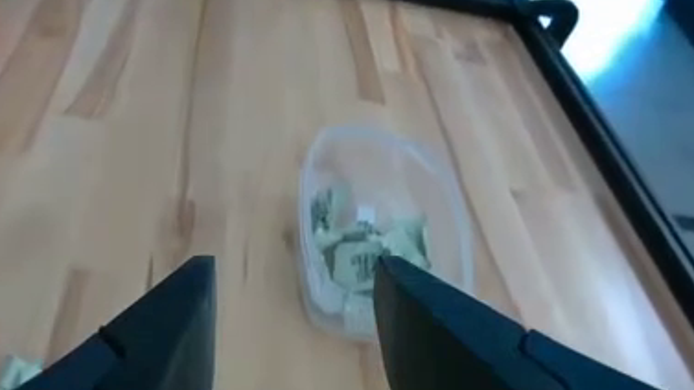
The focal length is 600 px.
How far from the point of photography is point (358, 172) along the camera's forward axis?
0.444 metres

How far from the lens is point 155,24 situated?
505mm

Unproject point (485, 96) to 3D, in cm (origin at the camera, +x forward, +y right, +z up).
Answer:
(57.8, 12.4, 9.1)

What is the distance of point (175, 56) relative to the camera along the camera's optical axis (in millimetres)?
481

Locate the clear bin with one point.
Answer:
(376, 238)

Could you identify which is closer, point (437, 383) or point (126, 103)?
point (437, 383)

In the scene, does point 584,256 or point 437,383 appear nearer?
point 437,383

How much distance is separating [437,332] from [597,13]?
3.493 meters

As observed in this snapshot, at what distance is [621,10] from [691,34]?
34.9cm

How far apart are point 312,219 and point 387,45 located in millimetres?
277

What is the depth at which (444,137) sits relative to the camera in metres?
0.512

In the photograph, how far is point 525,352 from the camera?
0.074m

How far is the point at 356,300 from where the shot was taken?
13.29 inches

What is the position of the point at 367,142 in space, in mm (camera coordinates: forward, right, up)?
(468, 14, 40)

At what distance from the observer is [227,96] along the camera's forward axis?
0.463 metres

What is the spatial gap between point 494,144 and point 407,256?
201 mm

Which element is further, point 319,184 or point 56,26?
point 56,26

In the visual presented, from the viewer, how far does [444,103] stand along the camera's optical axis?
21.65 inches
